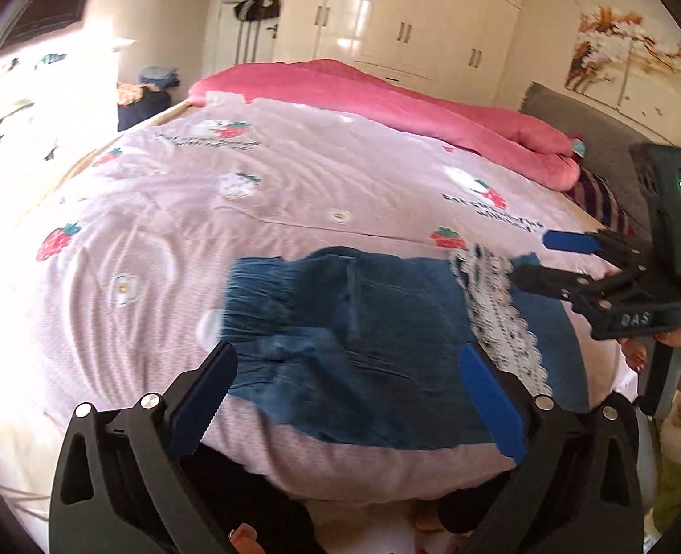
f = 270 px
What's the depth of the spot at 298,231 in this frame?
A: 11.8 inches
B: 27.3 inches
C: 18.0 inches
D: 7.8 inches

A

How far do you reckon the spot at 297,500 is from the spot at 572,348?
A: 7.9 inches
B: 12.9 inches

B

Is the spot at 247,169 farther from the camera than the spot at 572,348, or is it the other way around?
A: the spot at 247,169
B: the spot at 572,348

A

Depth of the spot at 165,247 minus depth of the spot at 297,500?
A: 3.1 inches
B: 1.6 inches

A

